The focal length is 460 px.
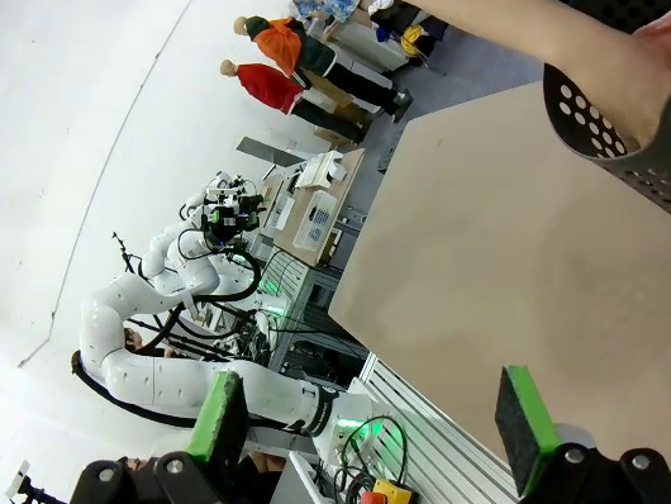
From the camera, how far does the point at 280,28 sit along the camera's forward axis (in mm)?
3457

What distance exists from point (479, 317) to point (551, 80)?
394 mm

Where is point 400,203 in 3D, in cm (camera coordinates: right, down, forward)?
(15.8, -11.8, 110.0)

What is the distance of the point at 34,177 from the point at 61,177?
0.957ft

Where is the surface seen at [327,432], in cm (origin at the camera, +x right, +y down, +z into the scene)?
(-2.3, 44.0, 106.2)

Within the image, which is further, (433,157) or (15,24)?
(15,24)

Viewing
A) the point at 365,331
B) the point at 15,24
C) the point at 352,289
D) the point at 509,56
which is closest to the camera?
the point at 365,331

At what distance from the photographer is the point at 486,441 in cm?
55.1

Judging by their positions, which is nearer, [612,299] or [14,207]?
[612,299]

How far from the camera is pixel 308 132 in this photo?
4426 millimetres

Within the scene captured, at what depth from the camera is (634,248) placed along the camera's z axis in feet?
1.49

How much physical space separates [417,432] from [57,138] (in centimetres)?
425.3

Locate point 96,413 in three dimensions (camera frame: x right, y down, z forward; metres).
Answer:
(-1.955, 1.301, 3.227)

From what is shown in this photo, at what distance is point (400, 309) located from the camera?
0.90 metres

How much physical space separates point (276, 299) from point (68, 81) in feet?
10.19

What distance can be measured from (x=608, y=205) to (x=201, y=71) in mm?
4190

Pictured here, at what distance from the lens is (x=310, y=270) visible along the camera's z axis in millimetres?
2281

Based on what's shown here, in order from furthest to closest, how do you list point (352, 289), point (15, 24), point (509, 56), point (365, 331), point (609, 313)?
point (15, 24)
point (509, 56)
point (352, 289)
point (365, 331)
point (609, 313)

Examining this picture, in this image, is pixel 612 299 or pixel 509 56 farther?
pixel 509 56

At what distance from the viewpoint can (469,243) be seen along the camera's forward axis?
77.5cm

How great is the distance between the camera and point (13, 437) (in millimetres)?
2350

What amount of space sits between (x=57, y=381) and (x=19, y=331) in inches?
39.20

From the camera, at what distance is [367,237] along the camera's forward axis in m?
1.20
